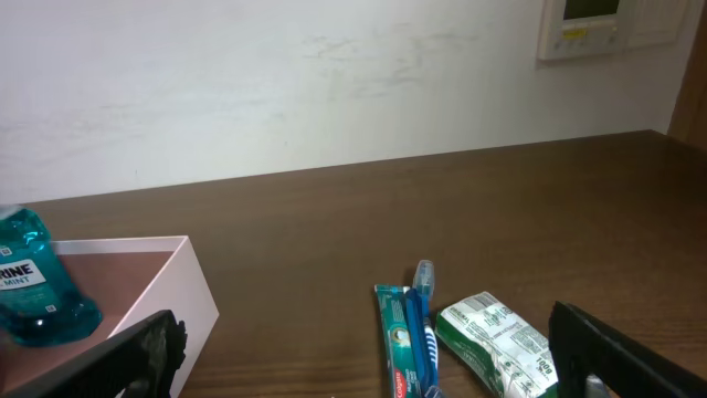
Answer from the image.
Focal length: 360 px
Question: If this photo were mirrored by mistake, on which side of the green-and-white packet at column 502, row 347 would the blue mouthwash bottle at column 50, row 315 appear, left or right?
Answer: right

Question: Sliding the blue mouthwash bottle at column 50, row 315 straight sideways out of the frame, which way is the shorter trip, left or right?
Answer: left

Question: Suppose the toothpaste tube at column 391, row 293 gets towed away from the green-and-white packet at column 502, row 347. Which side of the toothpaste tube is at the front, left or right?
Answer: left

